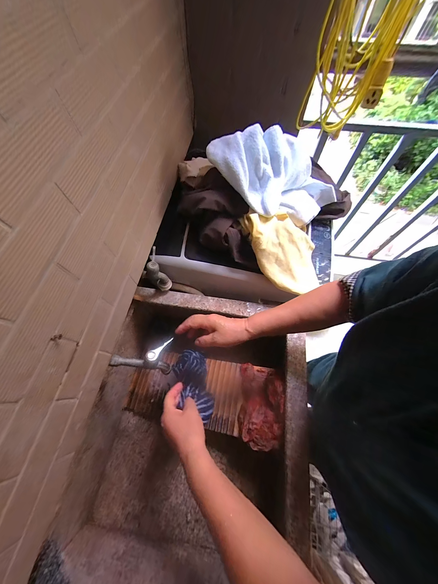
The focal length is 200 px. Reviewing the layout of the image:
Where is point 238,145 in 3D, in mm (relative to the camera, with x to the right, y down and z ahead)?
(41, -313, 430)

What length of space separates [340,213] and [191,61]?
0.772m

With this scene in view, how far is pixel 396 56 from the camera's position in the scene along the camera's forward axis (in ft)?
1.825

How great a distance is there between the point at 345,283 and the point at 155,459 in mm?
706

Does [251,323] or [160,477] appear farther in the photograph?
[160,477]

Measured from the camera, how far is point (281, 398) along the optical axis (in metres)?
0.463

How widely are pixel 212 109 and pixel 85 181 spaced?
0.845m

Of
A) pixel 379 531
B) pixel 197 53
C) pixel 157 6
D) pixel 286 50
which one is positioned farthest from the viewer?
pixel 197 53

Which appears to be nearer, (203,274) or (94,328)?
(94,328)

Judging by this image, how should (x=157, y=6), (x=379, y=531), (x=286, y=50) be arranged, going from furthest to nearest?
(x=157, y=6) > (x=286, y=50) > (x=379, y=531)

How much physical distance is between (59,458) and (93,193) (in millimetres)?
390

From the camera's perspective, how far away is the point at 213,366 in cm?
61.2

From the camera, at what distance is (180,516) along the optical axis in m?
0.536

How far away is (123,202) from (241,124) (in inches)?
31.64

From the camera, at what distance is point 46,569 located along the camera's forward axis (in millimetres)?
344

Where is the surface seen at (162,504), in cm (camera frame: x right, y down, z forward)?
(-15.4, 58.4, 55.2)

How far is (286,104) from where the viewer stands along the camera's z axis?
2.243ft

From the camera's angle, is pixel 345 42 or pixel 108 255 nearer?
pixel 108 255

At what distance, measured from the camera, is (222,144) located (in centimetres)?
44.9

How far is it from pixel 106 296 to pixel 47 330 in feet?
0.373

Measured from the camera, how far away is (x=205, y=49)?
0.632 meters

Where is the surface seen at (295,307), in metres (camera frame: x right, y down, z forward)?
(0.145, 0.029, 0.385)

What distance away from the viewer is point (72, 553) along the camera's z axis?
0.419 metres
